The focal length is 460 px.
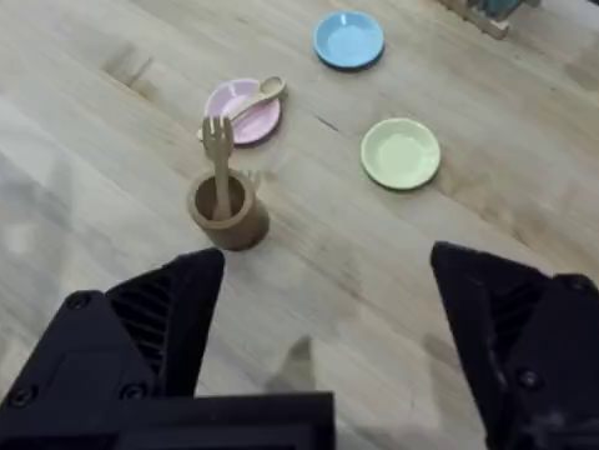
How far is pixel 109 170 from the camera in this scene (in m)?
0.479

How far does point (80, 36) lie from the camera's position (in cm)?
54.3

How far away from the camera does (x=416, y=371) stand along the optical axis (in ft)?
1.285

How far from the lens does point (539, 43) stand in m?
0.499

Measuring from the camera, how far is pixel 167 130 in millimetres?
491

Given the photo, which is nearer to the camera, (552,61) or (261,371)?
(261,371)

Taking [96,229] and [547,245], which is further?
[96,229]

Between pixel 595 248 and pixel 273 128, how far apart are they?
13.28 inches

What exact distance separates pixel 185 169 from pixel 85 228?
0.111 meters

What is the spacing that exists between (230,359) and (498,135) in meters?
0.345

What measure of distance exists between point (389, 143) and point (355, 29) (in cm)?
15.3

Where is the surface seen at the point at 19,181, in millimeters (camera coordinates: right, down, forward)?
(-286, -44, 482)

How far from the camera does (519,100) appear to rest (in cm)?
47.5

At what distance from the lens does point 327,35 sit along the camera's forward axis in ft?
1.690

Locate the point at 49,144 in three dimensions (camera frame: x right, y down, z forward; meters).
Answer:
(-0.263, -0.085, 0.495)

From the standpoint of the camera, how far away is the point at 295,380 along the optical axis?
397 millimetres

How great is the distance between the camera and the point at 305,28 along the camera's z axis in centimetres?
52.7

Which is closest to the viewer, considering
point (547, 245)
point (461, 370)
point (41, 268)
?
point (461, 370)

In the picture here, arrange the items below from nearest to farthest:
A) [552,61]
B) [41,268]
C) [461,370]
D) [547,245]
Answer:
[461,370] → [547,245] → [41,268] → [552,61]

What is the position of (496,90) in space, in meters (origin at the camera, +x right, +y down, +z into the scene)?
(0.213, -0.146, 0.481)

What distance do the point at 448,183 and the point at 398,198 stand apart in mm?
53

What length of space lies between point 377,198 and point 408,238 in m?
0.050

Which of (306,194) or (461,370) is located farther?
(306,194)
